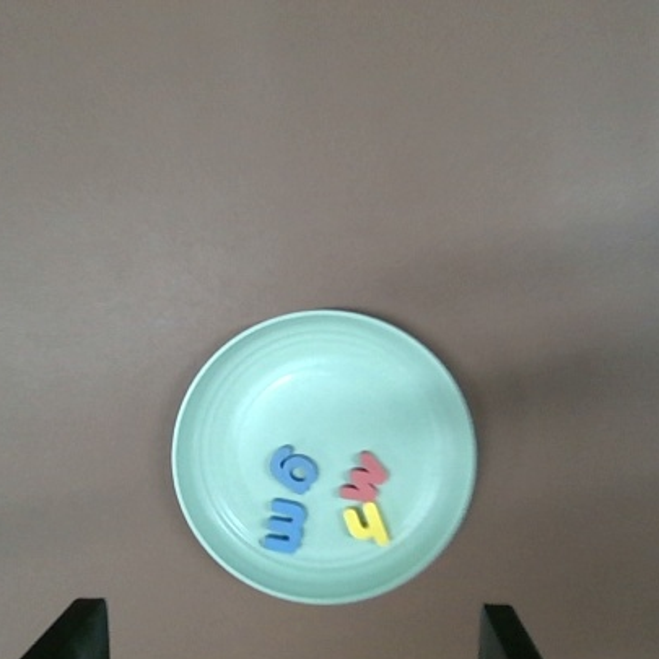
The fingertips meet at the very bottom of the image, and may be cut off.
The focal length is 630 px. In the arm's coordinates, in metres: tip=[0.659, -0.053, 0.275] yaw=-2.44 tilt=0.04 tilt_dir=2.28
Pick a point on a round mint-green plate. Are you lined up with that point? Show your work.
Round mint-green plate: at (336, 386)
Spot straight below the gripper: (320, 437)
Gap right in the picture ≈ 0.011 m
Gap up in the picture ≈ 0.035 m
Picture right, in the arm's axes = (cos(yaw), sin(yaw)) = (cos(-2.44), sin(-2.44)) = (-0.764, -0.645)
Picture up, in the arm's axes = (-sin(yaw), cos(yaw)) = (0.645, -0.764)
Move = gap right × picture right + gap up × picture up = 0.011 × (-0.764, -0.645) + 0.035 × (0.645, -0.764) = (0.014, -0.034) m
New position = tip + move = (0.659, -0.053) + (0.014, -0.034) = (0.673, -0.087) m
Length of the move = √(0.014² + (-0.034)²) = 0.037 m
Lined up (within 0.02 m)? 0.037 ≥ 0.02, so no
